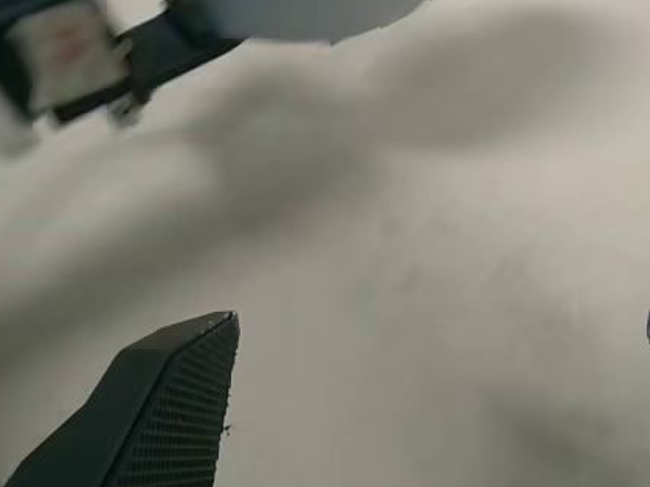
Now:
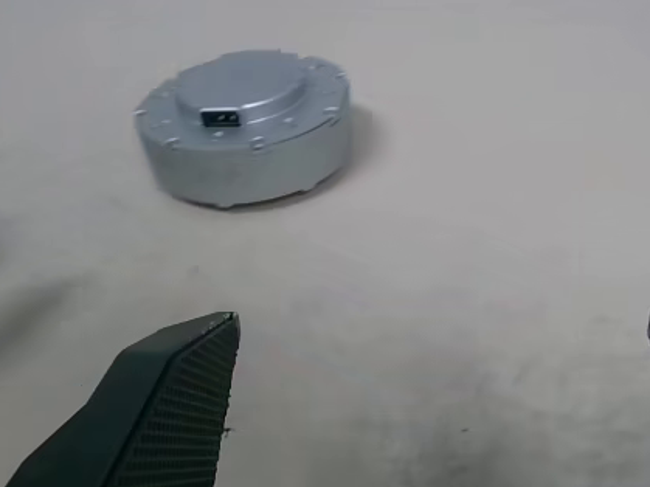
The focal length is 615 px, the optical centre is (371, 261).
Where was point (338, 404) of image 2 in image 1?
[542, 388]
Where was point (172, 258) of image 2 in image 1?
[369, 209]
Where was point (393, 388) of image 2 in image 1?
[603, 376]
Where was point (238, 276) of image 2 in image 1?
[435, 233]
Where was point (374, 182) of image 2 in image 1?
[586, 124]
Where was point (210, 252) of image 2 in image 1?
[406, 204]
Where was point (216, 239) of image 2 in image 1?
[412, 190]
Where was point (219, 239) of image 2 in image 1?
[415, 190]
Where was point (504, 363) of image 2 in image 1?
out of view
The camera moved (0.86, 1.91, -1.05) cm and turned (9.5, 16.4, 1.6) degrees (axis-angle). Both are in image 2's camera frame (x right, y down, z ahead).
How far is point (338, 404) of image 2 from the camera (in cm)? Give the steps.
Match in image 1: (542, 388)
Lens distortion: small
Corrected for the turn = (542, 388) rotated by (-9.5, -16.4, -1.6) degrees = (370, 490)
Parallax in y = 490 - 404 = 86 px
Pixels from centre = 490 - 261 = 229 px
Depth = (focal length * move down - pixels from centre * move ahead) / parallax = (615 * 1.91 - 229 * (-1.05)) / 86 = (1174.65 - (-240.45)) / 86 = 1415.1 / 86 = 16.5 cm
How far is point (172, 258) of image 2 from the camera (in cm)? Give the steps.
Match in image 1: (369, 209)
Lens distortion: small
Corrected for the turn = (369, 209) rotated by (-9.5, -16.4, -1.6) degrees = (187, 315)
Parallax in y = 315 - 258 = 57 px
Pixels from centre = 315 - 261 = 54 px
Depth = (focal length * move down - pixels from centre * move ahead) / parallax = (615 * 1.91 - 54 * (-1.05)) / 57 = (1174.65 - (-56.7)) / 57 = 1231.35 / 57 = 21.6 cm
